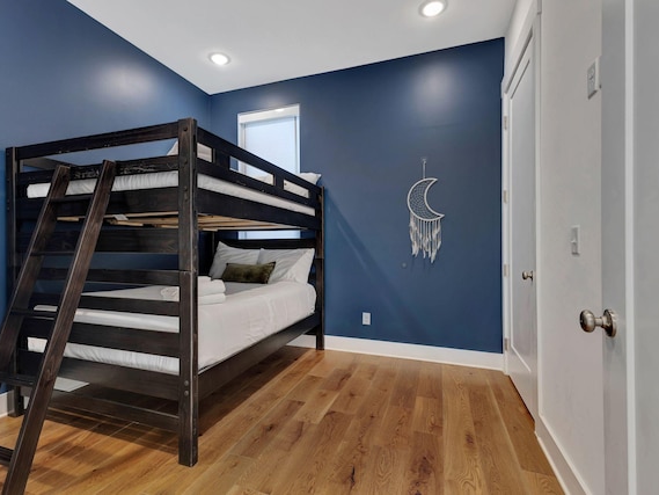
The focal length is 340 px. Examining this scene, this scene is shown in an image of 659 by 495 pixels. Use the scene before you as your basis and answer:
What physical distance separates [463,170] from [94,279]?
112 inches

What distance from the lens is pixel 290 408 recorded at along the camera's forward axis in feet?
6.98

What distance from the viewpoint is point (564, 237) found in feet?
4.98

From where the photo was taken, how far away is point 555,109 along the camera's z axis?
1.61 metres

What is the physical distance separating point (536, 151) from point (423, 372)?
6.00ft

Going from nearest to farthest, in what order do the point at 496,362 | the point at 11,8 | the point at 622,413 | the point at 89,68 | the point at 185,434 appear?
the point at 622,413 → the point at 185,434 → the point at 11,8 → the point at 89,68 → the point at 496,362

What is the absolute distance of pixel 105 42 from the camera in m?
2.57

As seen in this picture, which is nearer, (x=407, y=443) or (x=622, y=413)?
(x=622, y=413)

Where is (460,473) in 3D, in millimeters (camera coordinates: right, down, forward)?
(587, 1020, 1551)

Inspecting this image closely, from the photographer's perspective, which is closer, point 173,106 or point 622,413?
point 622,413

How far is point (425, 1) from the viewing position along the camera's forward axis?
244cm

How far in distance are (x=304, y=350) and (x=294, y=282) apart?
75cm

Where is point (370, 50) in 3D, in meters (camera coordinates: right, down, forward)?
(0.35, -1.76, 3.02)

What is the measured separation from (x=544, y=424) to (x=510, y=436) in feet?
0.68

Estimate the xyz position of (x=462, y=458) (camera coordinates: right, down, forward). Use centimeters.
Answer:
(64, 102, 166)

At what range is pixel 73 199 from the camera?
1.66 m

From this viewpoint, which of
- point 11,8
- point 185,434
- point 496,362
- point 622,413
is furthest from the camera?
point 496,362

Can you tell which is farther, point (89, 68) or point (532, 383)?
point (89, 68)

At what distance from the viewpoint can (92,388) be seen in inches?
88.8

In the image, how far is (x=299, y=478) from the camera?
149cm

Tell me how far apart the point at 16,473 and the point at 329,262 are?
257cm

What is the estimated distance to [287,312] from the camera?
2656mm

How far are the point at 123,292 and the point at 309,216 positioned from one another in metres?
1.62
